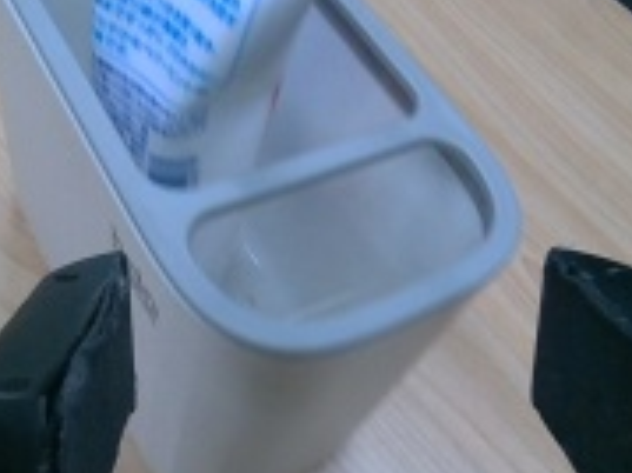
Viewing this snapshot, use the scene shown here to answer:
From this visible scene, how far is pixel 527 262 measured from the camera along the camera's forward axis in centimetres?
30.6

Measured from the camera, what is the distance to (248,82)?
16.3 centimetres

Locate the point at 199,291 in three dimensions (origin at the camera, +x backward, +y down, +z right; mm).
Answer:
(-131, 9, -20)

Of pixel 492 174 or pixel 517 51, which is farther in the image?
pixel 517 51

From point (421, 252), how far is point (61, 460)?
0.405 ft

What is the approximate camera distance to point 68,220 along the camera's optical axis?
204mm

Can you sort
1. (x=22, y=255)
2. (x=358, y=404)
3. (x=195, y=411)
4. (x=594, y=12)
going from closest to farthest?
1. (x=195, y=411)
2. (x=358, y=404)
3. (x=22, y=255)
4. (x=594, y=12)

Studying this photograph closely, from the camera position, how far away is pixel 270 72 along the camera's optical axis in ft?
0.539

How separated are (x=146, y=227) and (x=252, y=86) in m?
0.045

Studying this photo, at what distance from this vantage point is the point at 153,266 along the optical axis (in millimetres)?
135

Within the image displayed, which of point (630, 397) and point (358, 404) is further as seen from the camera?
point (358, 404)

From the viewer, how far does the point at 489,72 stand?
0.367 m

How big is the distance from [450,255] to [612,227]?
0.604ft

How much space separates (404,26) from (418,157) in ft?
0.704

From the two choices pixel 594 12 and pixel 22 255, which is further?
pixel 594 12

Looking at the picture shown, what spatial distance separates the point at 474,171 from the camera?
0.169 meters

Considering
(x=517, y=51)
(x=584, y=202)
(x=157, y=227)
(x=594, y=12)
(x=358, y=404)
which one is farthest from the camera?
(x=594, y=12)

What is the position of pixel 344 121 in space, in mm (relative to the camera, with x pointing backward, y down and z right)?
(-200, -30, 7)

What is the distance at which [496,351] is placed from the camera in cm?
27.8

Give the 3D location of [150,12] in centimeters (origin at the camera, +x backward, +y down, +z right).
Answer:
(-15.7, -4.6, -3.4)

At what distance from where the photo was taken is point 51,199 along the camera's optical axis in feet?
0.695

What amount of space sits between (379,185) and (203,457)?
7.9 cm
